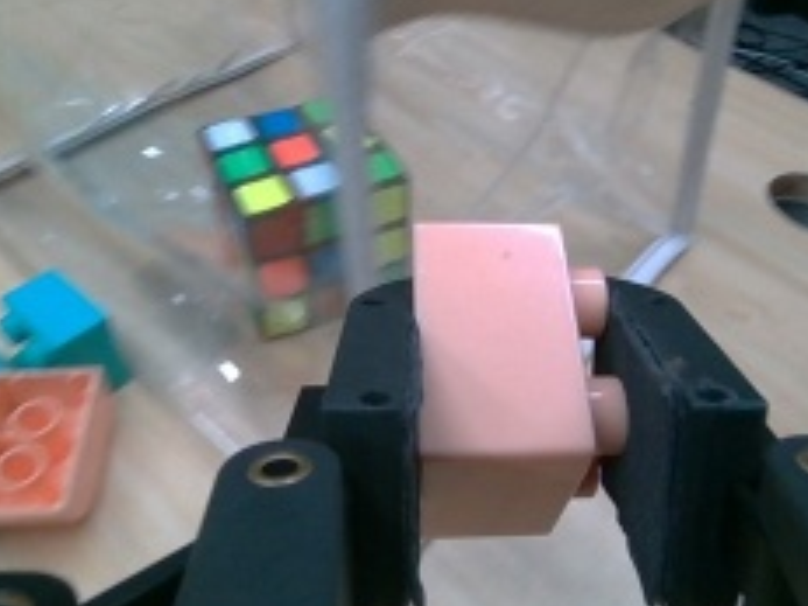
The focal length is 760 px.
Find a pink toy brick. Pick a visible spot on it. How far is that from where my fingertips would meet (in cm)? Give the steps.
Where the fingertips would meet: at (503, 332), depth ≈ 11.2 cm
Pink toy brick: at (519, 422), depth ≈ 8.8 cm
Ahead = object depth − fingertip depth = 8.8 − 11.2 = -2.4 cm
Right of the fingertips ≈ 0.0 cm
Down from the fingertips ≈ 0.9 cm
Straight-line distance = √(ahead² + right² + down²) = √((-2.4)² + 0.0² + 0.9²) = 2.6 cm
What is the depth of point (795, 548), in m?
0.06
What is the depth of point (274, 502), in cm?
6.3
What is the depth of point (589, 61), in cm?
43.9
